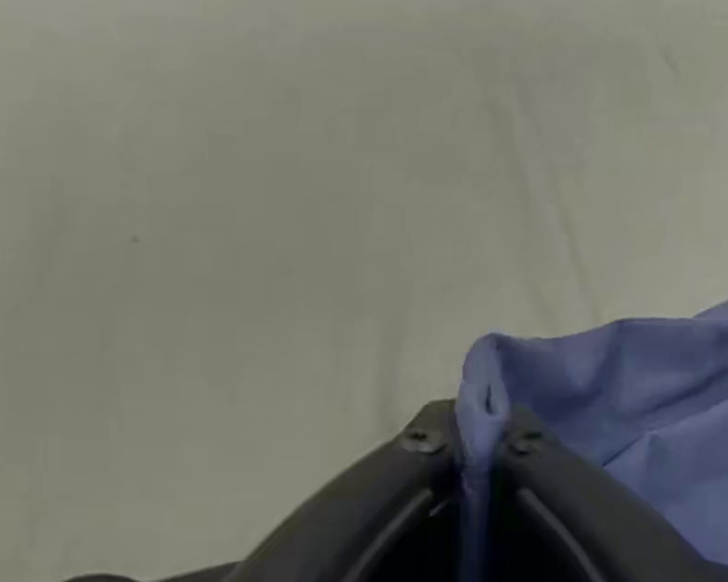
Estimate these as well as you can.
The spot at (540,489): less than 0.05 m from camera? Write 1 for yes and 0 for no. 0
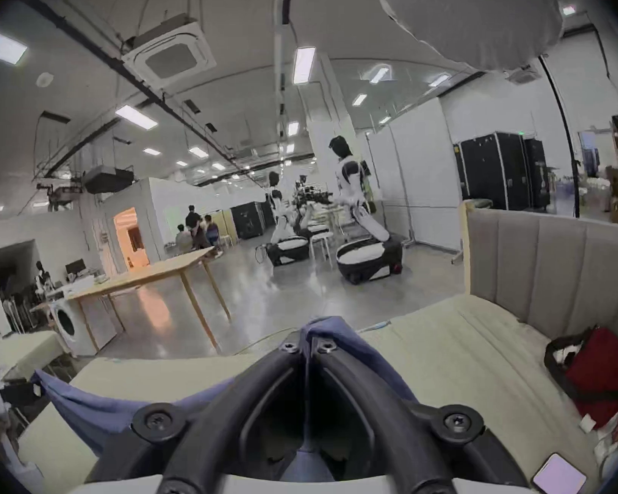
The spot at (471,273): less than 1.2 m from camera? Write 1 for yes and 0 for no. 1
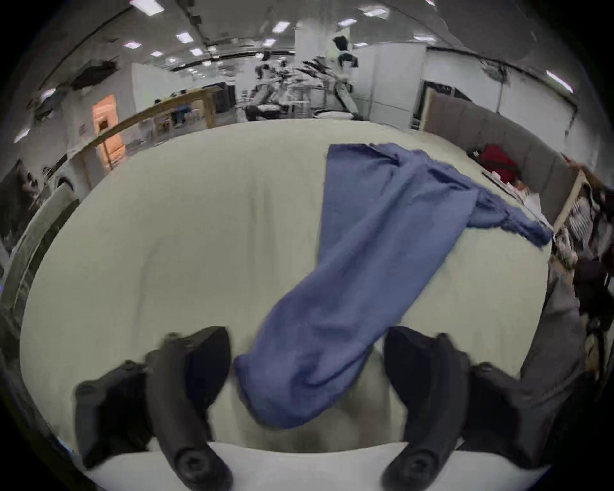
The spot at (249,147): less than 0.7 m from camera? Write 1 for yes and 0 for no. 1
